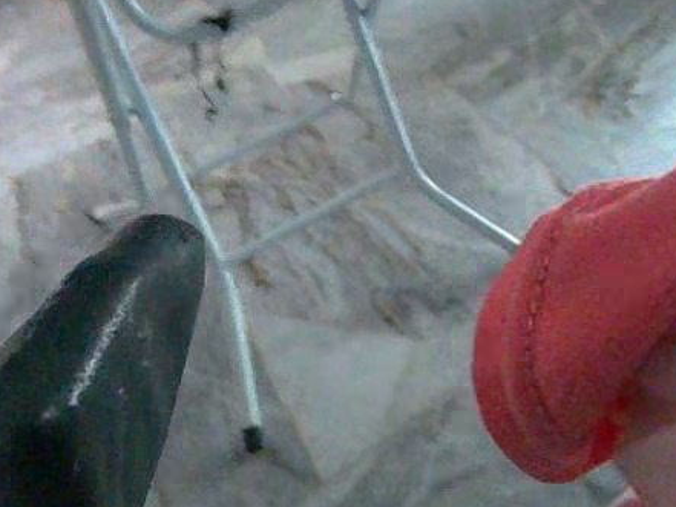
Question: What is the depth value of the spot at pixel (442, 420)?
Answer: ~819 millimeters

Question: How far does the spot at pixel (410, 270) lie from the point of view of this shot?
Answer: ~978 millimeters

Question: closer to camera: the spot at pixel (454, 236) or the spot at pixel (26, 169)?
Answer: the spot at pixel (454, 236)

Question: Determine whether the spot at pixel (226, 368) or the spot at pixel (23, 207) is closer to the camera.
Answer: the spot at pixel (226, 368)

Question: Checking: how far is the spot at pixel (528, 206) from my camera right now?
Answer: ~1033 millimeters

